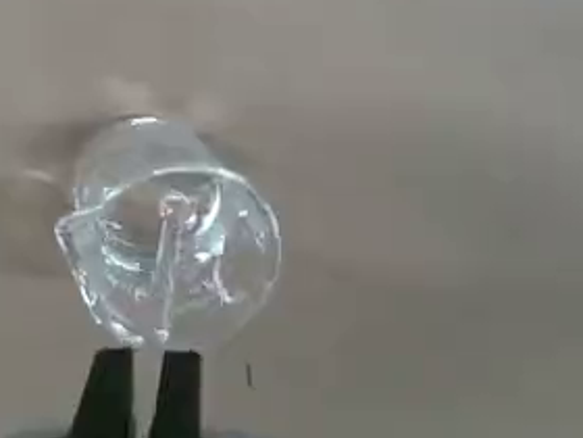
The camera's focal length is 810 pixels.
distance point x=11, y=434 to point x=132, y=99 (mm): 139
direct distance point x=417, y=63–point x=307, y=195 (mm): 65
additional distance point x=548, y=136 beyond point x=44, y=197 (mm): 55
distance camera to point x=417, y=63 (mm): 310
point x=44, y=197 to point x=536, y=245 straight line (mm): 203
